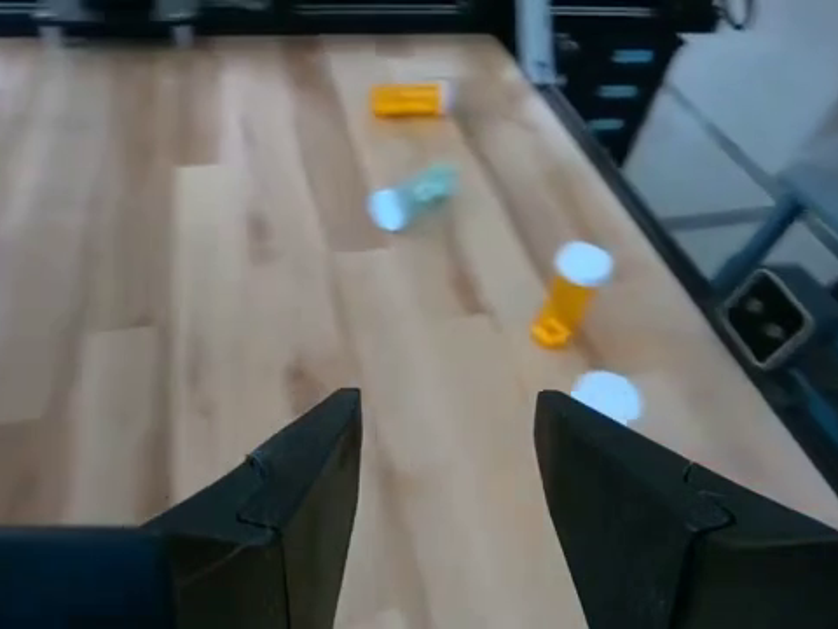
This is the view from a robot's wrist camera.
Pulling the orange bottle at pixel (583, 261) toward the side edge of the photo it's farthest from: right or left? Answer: left
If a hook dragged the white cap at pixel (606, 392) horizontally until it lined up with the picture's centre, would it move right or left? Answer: left
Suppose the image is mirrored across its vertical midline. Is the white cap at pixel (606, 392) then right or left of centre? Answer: left
